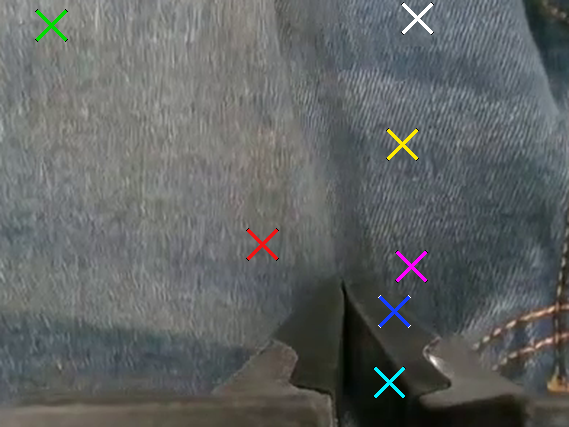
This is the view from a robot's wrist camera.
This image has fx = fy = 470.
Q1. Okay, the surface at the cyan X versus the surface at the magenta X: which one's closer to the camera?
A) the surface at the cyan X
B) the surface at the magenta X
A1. A) the surface at the cyan X

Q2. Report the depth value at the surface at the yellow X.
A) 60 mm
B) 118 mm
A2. B) 118 mm

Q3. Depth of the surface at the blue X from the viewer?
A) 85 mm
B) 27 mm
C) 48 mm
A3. A) 85 mm

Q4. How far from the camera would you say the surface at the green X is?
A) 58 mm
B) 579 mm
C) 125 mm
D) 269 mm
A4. C) 125 mm

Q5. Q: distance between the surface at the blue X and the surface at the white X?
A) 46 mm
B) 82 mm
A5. B) 82 mm

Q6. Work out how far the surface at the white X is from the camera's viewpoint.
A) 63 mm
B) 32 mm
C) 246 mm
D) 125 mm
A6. D) 125 mm

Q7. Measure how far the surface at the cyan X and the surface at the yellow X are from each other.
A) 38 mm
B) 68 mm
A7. B) 68 mm

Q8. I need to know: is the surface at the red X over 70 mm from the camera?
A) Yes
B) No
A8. A) Yes

